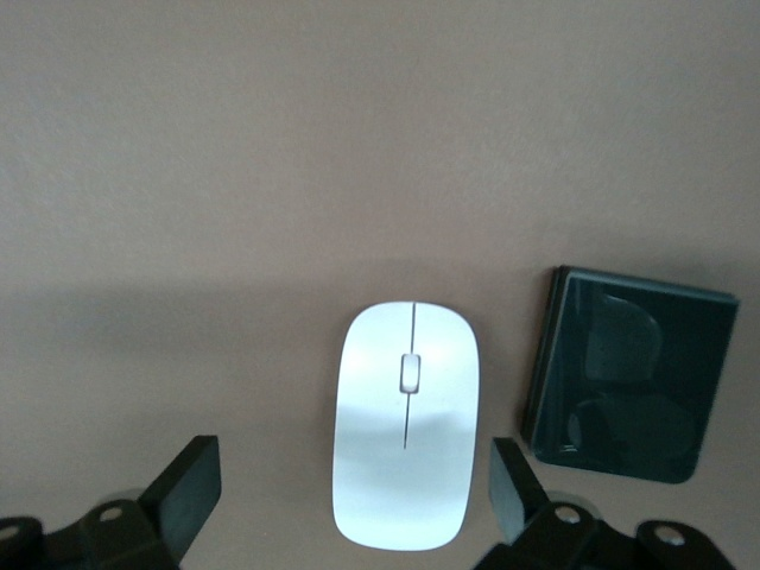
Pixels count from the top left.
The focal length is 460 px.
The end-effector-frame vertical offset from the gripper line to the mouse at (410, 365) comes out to 3.1 centimeters up.
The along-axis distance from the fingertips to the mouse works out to 1.9 centimeters.
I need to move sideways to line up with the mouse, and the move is 2.1 centimeters to the right.
